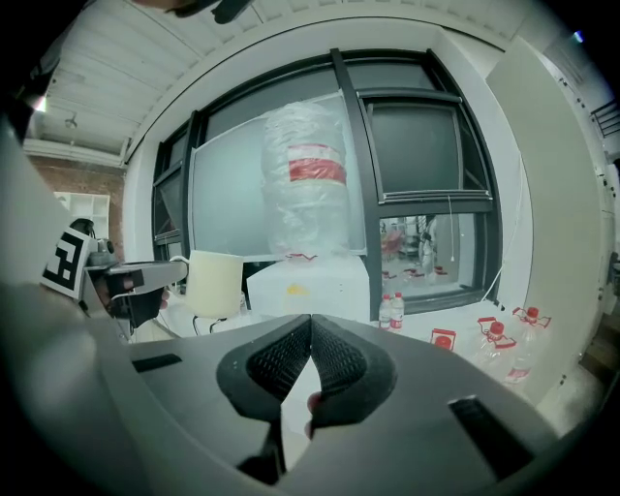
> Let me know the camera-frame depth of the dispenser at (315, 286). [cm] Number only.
31.5
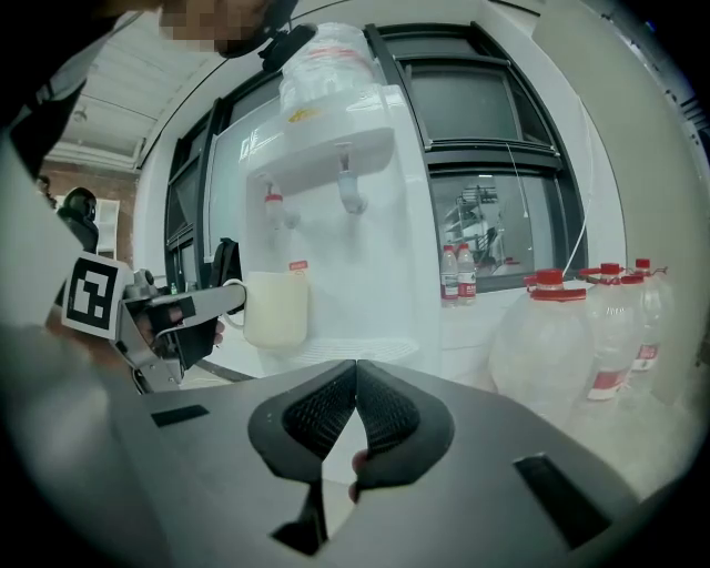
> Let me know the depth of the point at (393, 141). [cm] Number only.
18.4
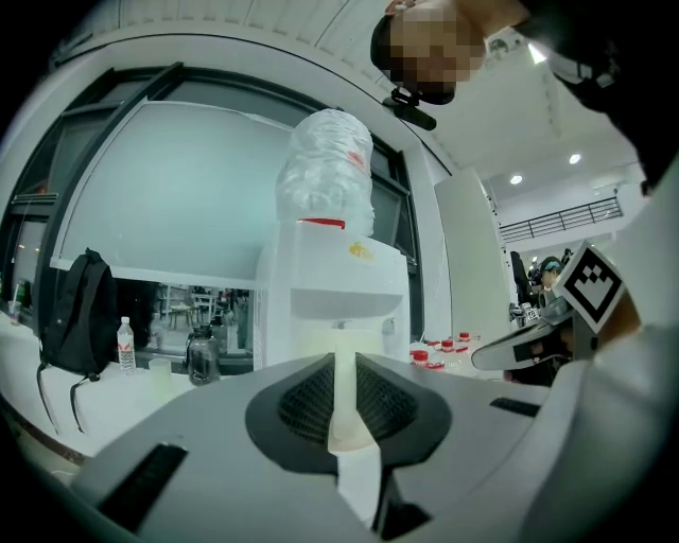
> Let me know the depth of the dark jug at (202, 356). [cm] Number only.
42.2
